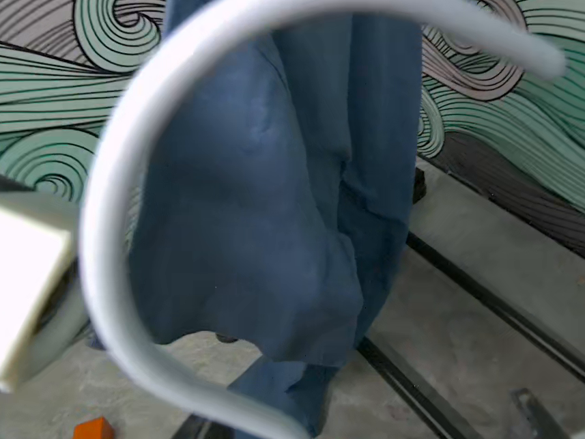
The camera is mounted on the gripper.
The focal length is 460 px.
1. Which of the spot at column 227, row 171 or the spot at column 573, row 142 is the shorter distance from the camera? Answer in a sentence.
Out of the spot at column 227, row 171 and the spot at column 573, row 142, closest to the camera is the spot at column 227, row 171.
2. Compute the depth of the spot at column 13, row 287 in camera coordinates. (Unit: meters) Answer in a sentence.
The camera is separated from the spot at column 13, row 287 by 0.098 m.
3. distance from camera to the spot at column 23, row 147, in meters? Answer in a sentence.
From the viewpoint of this photo, the spot at column 23, row 147 is 0.586 m away.
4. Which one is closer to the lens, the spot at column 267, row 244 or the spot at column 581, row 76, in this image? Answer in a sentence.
Out of the spot at column 267, row 244 and the spot at column 581, row 76, closest to the camera is the spot at column 267, row 244.
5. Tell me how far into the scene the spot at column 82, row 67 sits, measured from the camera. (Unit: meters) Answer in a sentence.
Seen from the camera, the spot at column 82, row 67 lies at a depth of 0.563 m.
